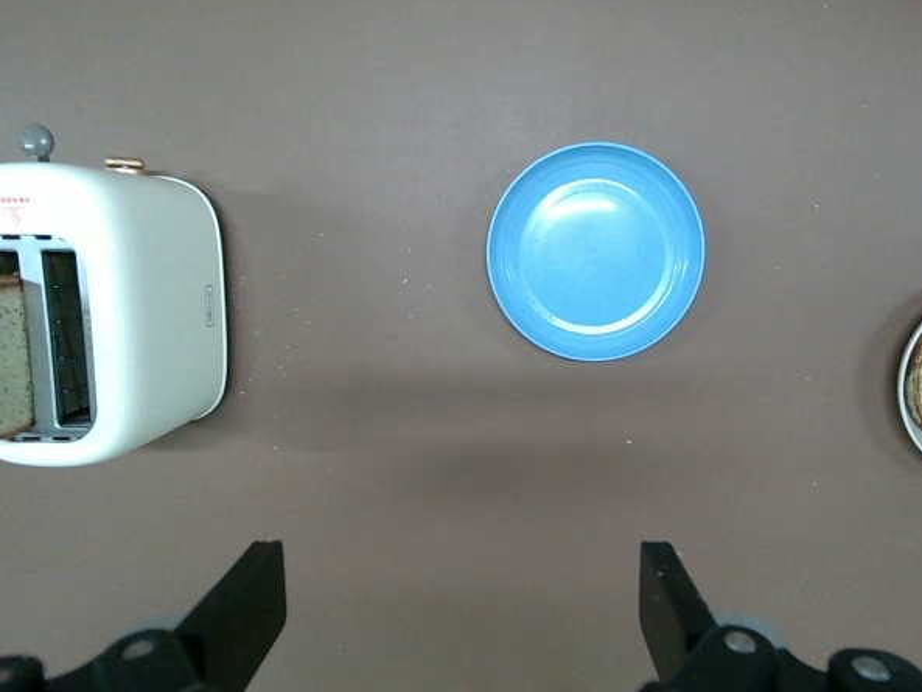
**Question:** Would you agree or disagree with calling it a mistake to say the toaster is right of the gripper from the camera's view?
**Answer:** Agree

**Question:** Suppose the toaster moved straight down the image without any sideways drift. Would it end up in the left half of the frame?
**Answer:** Yes

